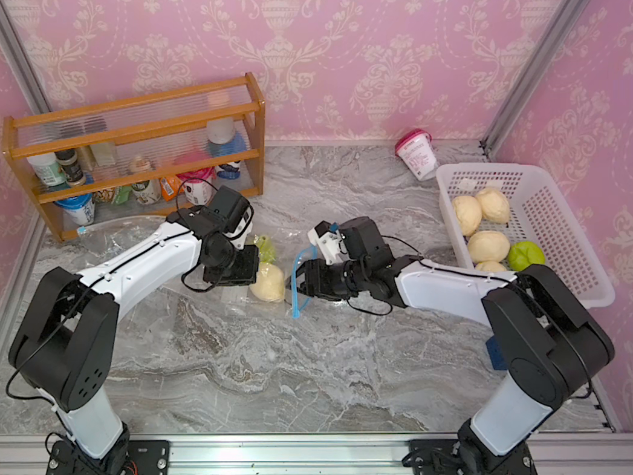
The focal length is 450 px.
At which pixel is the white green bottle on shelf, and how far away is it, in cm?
(46, 166), 89.9 cm
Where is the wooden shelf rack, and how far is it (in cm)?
(90, 164), 95.4 cm
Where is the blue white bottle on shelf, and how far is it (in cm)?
(224, 139), 101.7 cm
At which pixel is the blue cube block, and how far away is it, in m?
(503, 360), 0.508 m
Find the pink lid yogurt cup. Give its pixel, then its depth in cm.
(416, 148), 112.6 cm
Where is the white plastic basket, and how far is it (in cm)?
(538, 215), 102.9 cm
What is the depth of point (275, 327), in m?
0.908
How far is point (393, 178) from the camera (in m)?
1.161
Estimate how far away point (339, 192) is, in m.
1.125
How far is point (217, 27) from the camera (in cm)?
99.1
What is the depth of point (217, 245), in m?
0.679
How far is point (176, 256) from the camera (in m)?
0.592
